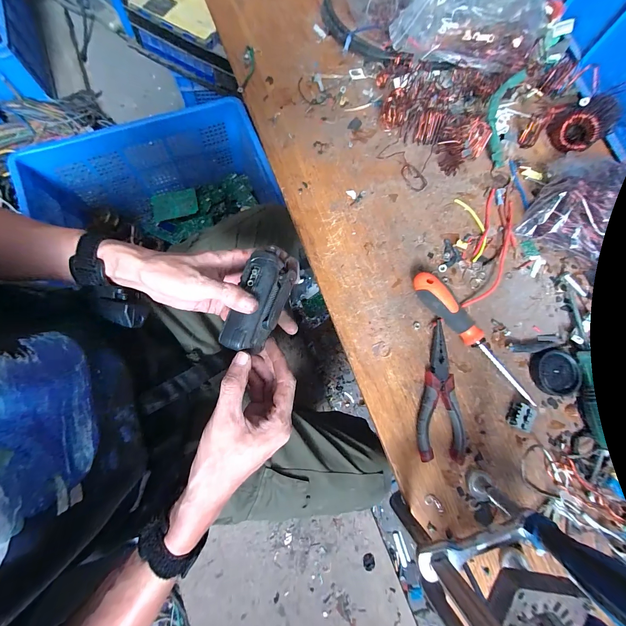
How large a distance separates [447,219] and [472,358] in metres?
0.191

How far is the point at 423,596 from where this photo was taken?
0.923 m

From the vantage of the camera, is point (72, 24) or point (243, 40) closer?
point (243, 40)

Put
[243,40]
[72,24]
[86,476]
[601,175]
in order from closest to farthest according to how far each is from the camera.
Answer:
[86,476]
[601,175]
[243,40]
[72,24]

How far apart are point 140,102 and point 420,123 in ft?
4.514

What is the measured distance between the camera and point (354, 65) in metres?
0.435

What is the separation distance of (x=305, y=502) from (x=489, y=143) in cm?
59.1

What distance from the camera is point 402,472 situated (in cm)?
31.9

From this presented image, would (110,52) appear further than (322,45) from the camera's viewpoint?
Yes

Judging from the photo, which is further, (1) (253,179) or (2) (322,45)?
(1) (253,179)

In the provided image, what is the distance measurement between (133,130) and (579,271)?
1.061 meters

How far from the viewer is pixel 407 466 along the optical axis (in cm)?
31.9

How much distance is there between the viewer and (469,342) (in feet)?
1.106

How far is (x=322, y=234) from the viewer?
14.78 inches

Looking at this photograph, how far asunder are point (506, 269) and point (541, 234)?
6.1 centimetres

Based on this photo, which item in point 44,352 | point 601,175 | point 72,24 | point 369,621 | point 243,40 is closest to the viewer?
point 44,352

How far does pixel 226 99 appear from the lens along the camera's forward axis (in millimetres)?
832

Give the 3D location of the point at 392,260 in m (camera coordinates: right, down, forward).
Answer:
(0.104, -0.069, 0.373)

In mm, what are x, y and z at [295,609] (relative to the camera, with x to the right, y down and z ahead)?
(-55, 909, 870)

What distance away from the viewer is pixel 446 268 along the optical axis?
0.370 meters

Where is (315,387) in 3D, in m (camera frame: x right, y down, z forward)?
(0.008, 0.271, 1.032)

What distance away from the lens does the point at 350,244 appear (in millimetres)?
375

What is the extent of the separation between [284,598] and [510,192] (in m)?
1.197
